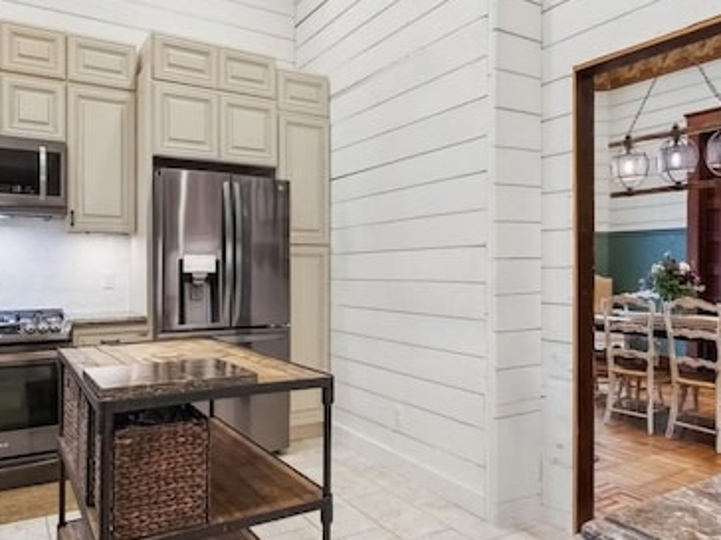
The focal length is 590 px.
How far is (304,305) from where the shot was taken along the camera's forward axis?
437 centimetres

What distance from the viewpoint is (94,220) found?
12.7 feet

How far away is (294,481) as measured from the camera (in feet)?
6.47

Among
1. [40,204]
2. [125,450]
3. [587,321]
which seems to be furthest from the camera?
[40,204]

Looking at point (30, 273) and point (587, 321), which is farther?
point (30, 273)

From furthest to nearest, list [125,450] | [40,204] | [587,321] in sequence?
[40,204]
[587,321]
[125,450]

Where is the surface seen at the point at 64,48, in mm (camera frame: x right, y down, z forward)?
(-1914, -1434, 3754)

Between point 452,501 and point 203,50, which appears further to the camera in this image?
point 203,50

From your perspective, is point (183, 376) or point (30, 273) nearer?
point (183, 376)

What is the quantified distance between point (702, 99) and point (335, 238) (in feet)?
15.9

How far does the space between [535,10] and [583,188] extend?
3.27 feet

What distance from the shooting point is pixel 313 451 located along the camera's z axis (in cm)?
416

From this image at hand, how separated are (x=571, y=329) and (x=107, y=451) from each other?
226 cm

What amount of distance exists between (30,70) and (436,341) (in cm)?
302

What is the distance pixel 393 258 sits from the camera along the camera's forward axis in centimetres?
381

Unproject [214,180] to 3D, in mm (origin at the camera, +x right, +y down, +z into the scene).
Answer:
(-958, -587, 3842)

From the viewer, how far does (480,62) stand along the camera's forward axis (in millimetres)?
3080

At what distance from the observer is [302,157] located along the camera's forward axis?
4.41 metres

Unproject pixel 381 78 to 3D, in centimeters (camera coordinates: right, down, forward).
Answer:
(14, -128, 392)

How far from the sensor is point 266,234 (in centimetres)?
403

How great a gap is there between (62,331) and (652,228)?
698 cm

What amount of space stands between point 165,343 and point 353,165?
2.21 meters

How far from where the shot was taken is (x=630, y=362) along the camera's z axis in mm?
5091
